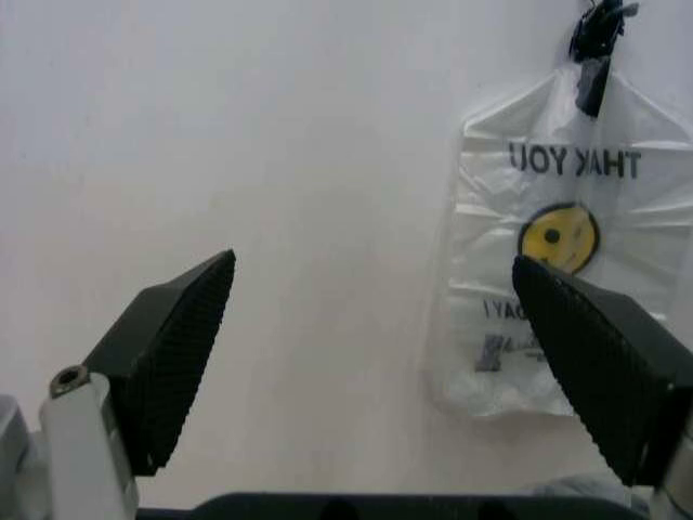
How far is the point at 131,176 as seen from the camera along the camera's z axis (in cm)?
44.4

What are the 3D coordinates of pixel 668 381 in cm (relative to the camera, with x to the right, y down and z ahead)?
(6.5, 1.8, 7.0)

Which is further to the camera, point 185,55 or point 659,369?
point 185,55

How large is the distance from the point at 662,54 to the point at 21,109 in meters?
0.790

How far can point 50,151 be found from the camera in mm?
435

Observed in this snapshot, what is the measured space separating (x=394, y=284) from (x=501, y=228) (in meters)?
0.147

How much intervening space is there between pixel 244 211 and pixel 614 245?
0.494 meters

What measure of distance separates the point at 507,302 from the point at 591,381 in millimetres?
400

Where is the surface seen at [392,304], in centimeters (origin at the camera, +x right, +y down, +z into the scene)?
(6.7, 4.6, 48.9)

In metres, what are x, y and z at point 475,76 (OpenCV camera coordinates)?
(0.162, -0.171, 0.432)

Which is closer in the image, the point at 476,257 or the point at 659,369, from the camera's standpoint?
the point at 659,369

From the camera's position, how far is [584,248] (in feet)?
1.559

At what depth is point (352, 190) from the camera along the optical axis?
455 mm

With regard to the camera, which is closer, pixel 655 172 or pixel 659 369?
pixel 659 369

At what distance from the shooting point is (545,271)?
0.351ft

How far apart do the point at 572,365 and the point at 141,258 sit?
50.0cm

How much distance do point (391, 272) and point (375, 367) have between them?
4.32 inches

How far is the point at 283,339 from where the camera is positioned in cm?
49.6

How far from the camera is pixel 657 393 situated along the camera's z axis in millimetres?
70

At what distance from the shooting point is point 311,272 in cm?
47.6

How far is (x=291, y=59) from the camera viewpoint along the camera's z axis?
421 mm
